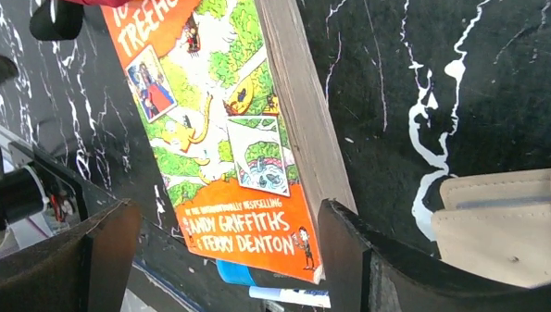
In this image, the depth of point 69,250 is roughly 89 mm.
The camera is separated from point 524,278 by 149 mm.
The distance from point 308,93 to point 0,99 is 515 mm.
